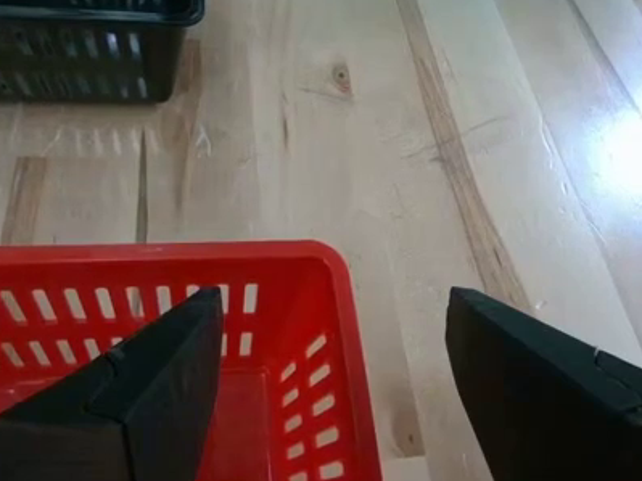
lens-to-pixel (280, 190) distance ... 0.197 m.
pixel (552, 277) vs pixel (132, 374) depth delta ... 0.134 m.
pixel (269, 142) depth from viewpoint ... 0.207 m.
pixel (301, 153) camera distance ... 0.207 m.
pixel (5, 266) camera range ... 0.110 m.
